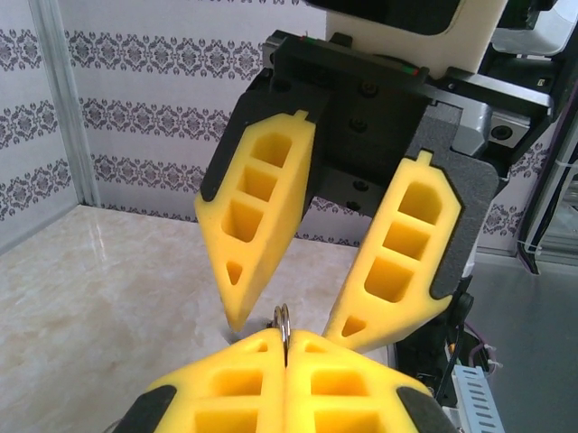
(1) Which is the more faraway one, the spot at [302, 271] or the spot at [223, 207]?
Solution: the spot at [302, 271]
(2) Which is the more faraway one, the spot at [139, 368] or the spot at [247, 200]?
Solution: the spot at [139, 368]
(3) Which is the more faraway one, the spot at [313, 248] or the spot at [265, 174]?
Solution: the spot at [313, 248]
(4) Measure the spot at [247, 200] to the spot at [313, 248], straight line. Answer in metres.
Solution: 0.635 m
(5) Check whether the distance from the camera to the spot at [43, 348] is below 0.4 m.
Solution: nope
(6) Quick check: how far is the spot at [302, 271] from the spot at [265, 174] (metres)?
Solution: 0.569 m
